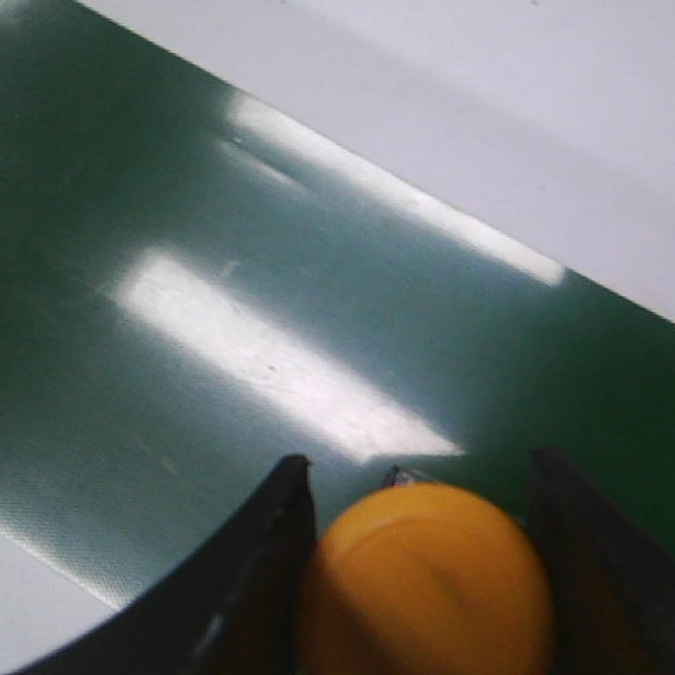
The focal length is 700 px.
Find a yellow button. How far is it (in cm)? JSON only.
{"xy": [426, 581], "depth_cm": 9.4}
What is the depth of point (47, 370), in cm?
20.9
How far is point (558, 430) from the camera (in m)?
0.200
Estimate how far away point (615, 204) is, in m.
0.293
